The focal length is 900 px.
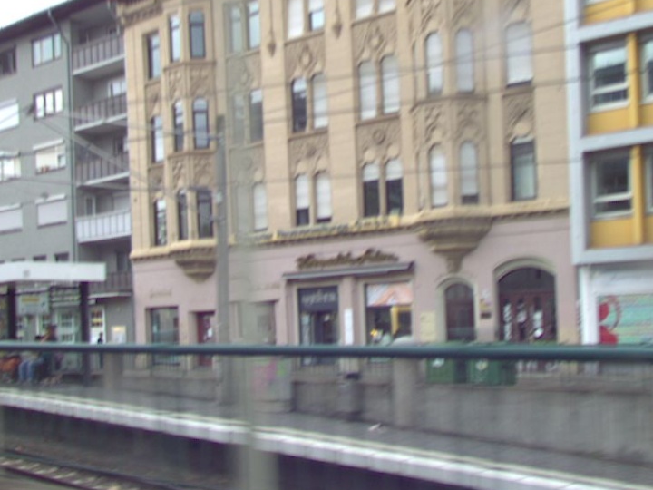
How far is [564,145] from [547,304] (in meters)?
4.95

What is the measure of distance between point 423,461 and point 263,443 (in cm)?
300

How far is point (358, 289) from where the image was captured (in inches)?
1343

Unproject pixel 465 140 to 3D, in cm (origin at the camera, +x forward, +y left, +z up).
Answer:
(3095, -462, 337)

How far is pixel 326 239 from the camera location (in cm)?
3481

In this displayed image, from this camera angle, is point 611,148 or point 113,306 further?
point 113,306

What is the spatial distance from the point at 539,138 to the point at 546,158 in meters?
0.71

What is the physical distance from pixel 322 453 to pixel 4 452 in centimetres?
844

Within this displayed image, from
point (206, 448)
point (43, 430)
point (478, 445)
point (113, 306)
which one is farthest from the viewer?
point (113, 306)

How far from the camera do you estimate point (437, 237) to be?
31137mm

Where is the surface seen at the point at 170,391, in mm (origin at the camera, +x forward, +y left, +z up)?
(3405, 595, -546)

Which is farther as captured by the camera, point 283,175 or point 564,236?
point 283,175

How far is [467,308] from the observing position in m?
31.6

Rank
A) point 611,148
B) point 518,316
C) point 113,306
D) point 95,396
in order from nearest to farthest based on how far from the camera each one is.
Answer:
point 95,396, point 611,148, point 518,316, point 113,306

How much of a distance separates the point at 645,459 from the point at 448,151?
735 inches

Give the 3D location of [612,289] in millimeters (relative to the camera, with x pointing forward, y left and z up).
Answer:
(28379, -8772, -1335)

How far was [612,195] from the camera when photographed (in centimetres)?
2863

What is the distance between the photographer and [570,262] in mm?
29210

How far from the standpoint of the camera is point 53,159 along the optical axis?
45.3 m

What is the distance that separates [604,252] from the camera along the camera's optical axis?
2799 centimetres

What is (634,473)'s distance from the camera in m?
12.6

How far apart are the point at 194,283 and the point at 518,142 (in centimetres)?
1536

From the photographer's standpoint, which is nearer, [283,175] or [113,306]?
[283,175]
